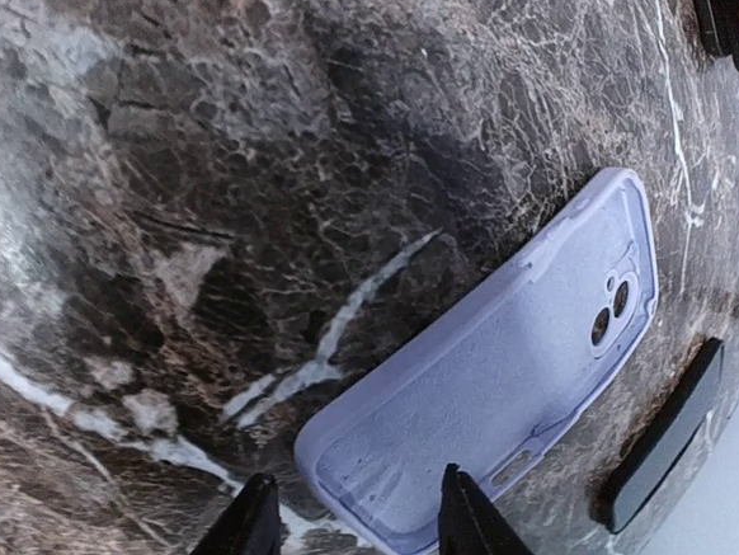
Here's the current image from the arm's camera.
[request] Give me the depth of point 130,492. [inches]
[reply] It's 3.5 in away.
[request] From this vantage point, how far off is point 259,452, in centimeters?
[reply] 10.5 cm or so.
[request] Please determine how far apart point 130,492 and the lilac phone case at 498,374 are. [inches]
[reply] Just about 4.4 in.
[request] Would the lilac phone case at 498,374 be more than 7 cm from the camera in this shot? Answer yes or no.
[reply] Yes.
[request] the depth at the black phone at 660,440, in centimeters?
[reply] Around 21.9 cm.
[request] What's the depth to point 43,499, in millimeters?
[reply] About 79 mm.
